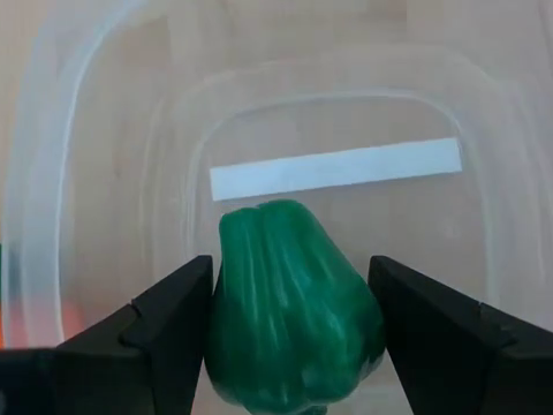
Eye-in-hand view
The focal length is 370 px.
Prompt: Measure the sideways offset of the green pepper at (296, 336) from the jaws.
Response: 0.1 in to the left

